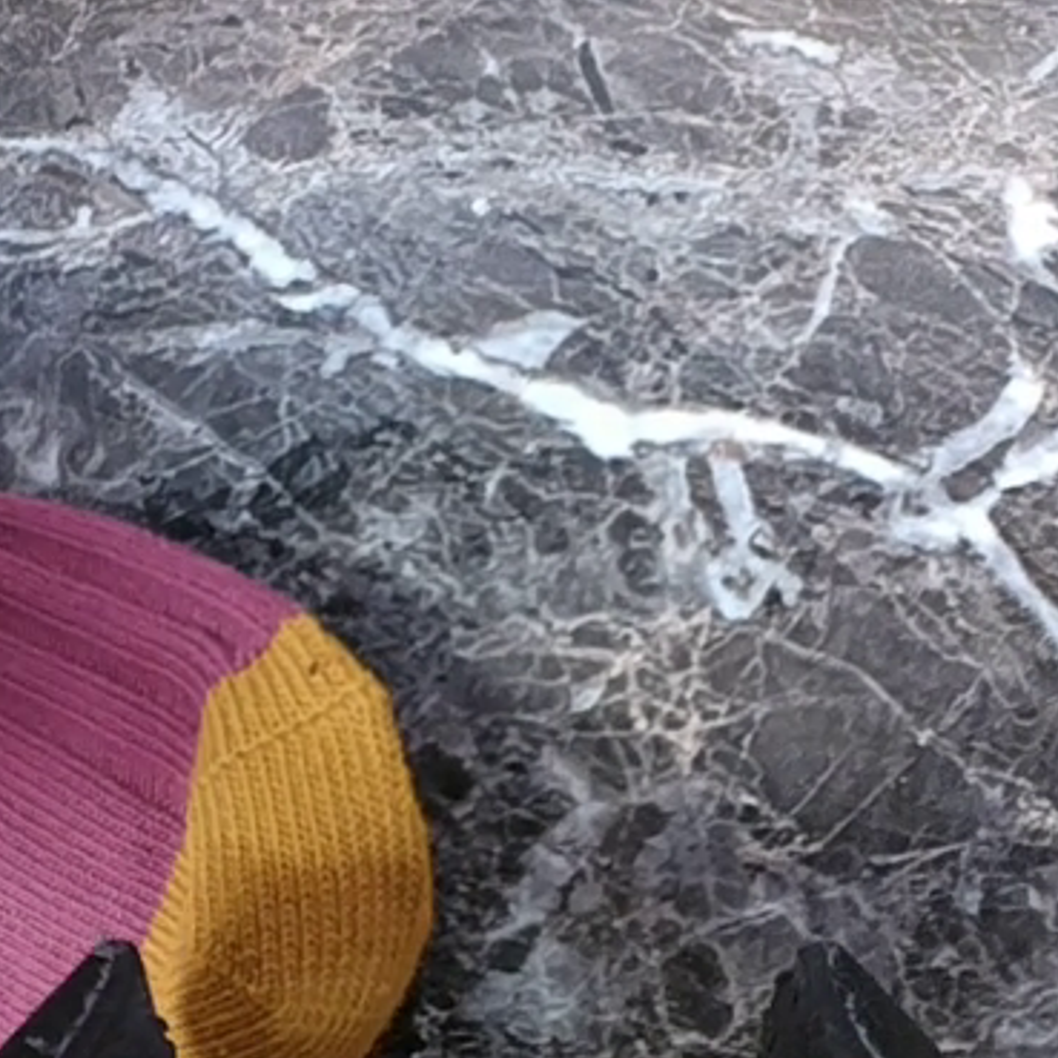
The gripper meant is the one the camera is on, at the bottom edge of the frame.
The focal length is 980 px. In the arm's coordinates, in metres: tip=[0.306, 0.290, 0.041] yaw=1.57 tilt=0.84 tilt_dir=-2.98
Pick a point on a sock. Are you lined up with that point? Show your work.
Sock: pixel (47, 738)
Spot straight below the gripper: (518, 979)
Error right in the image ≈ -0.059 m
Error up in the image ≈ 0.028 m
Image right, in the arm's axes = (cos(yaw), sin(yaw)) = (cos(1.57), sin(1.57)) = (0.001, 1.000)
Image up, in the arm's axes = (-sin(yaw), cos(yaw)) = (-1.000, 0.001)
Move = error right · image right + error up · image up = -0.059 · (0.001, 1.000) + 0.028 · (-1.000, 0.001) = (-0.028, -0.059) m
New position = tip + move = (0.306, 0.290) + (-0.028, -0.059) = (0.278, 0.231) m
Distance to move = √((-0.028)² + (-0.059)²) = 0.065 m
Lined up (within 0.02 m)? 0.065 ≥ 0.02, so no
